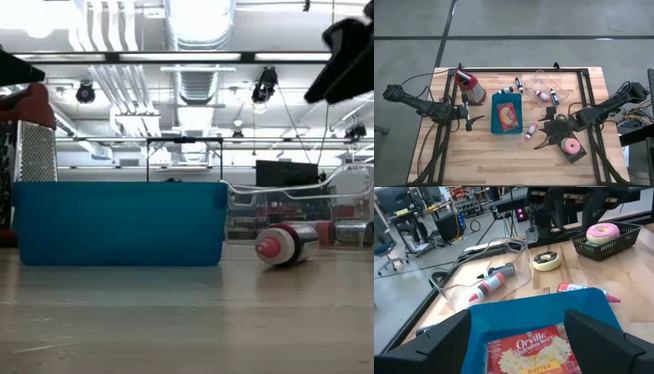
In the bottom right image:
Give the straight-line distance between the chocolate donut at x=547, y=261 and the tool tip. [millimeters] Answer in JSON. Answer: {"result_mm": 450}
